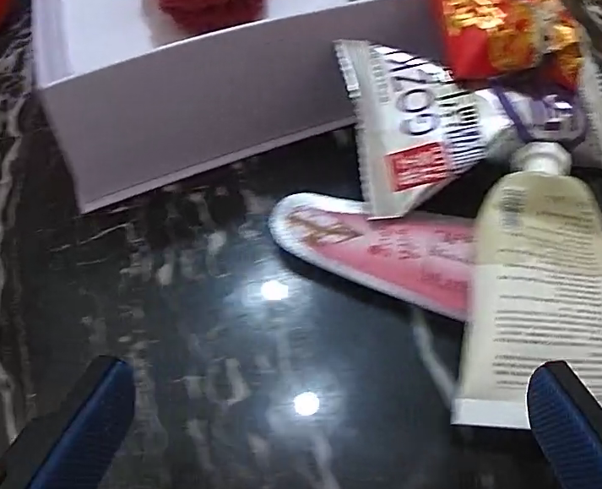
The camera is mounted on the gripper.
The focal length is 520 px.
Comparing pixel <317, 475> with pixel <337, 336>, the nearer to the camera is pixel <317, 475>.
From where the picture was taken, pixel <195, 220> is about nineteen centimetres away.
The distance between the camera and pixel <117, 51> comes out to twenty-five centimetres.
Pixel <65, 339> is at a depth of sixteen centimetres.
From the viewpoint of this photo, pixel <1, 200> is nineteen centimetres away.
